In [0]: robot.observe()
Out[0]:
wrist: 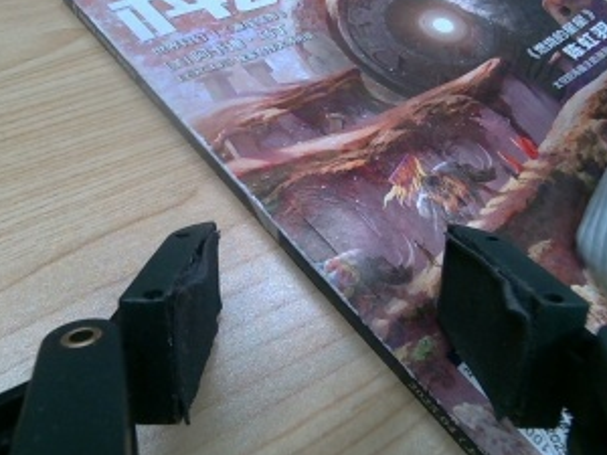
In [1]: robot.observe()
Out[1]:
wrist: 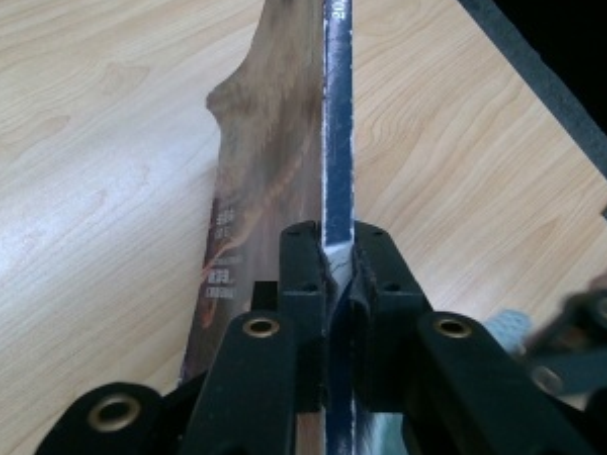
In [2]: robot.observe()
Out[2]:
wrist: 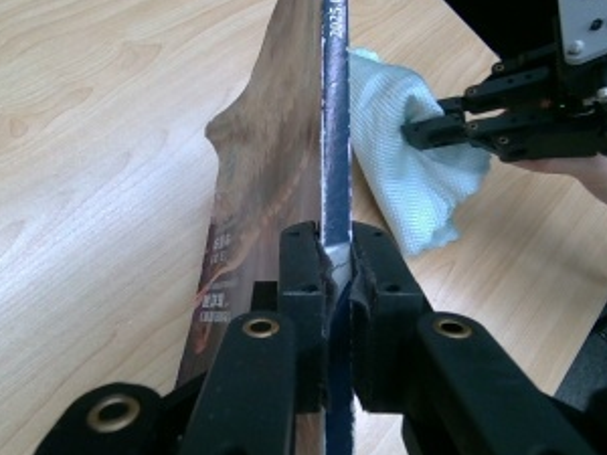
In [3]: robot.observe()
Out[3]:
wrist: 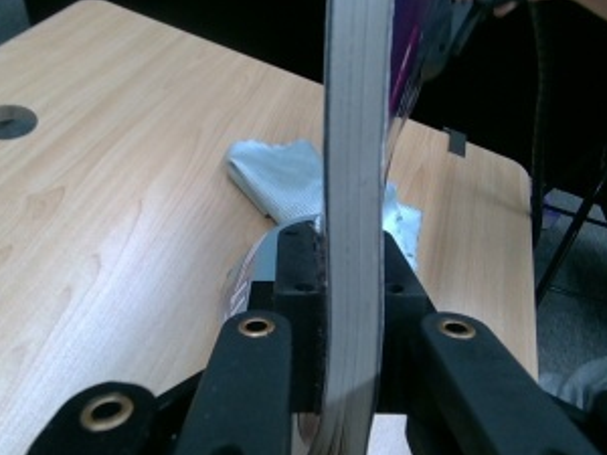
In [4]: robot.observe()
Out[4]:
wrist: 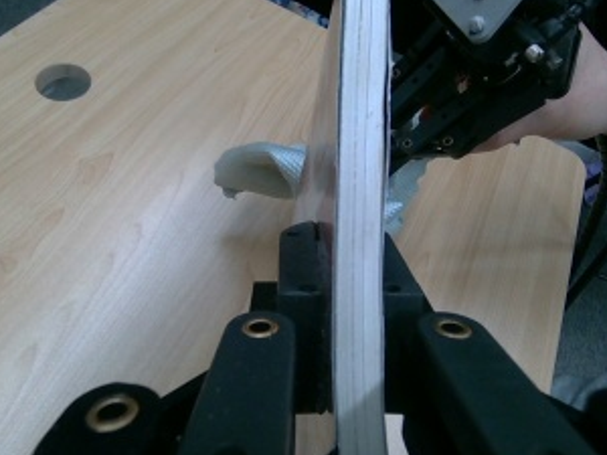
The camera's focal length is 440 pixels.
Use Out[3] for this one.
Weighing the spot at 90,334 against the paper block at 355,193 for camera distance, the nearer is the paper block at 355,193.
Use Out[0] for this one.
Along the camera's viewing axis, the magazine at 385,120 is 5.9 in out.
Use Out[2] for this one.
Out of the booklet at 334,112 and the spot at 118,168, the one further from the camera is the spot at 118,168.
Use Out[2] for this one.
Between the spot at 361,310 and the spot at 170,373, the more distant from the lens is the spot at 170,373.
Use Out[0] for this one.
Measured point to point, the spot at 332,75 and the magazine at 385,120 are 1.1 in apart.
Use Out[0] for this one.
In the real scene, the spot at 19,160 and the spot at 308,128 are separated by 3.5 in, point to point.
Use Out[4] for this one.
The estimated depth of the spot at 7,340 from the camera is 11.5 in.
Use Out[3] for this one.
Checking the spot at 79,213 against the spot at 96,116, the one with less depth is the spot at 79,213.
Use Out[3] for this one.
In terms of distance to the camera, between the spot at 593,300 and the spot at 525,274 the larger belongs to the spot at 593,300.
